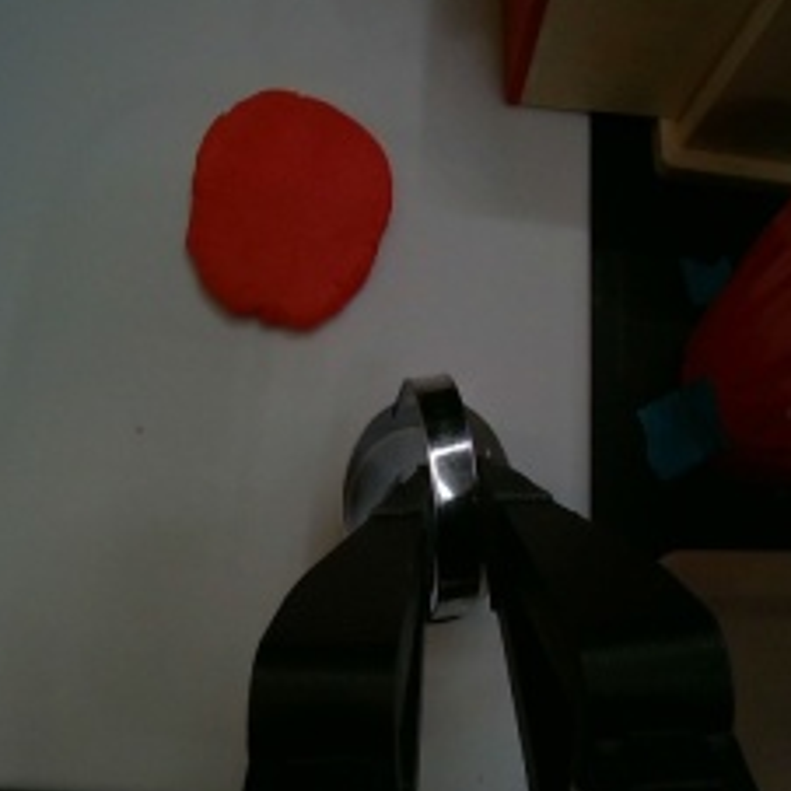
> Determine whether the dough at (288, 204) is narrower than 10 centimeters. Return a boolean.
True
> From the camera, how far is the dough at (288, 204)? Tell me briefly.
Roughly 22.3 centimeters.
